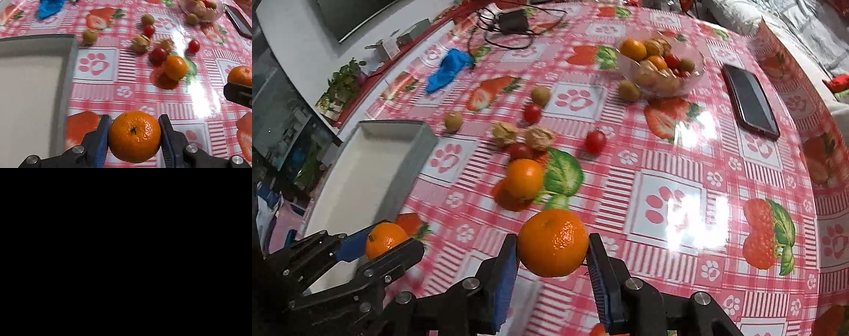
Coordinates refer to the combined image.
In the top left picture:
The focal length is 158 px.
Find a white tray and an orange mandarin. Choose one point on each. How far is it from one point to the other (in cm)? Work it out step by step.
White tray: at (9, 97), depth ≈ 18.0 cm
Orange mandarin: at (134, 139), depth ≈ 9.1 cm
Difference across the image ≈ 18.6 cm
Depth difference = 18.0 - 9.1 = 8.9 cm
Distance = √(difference across the image² + depth difference²) = √(18.6² + 8.9²) = 20.6 cm
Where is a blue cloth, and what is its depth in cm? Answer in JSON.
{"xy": [51, 3], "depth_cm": 31.1}
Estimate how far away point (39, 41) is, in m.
0.212
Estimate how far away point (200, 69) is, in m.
0.254
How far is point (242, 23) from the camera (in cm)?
37.4
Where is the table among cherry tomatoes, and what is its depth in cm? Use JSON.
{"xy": [193, 46], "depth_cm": 26.3}
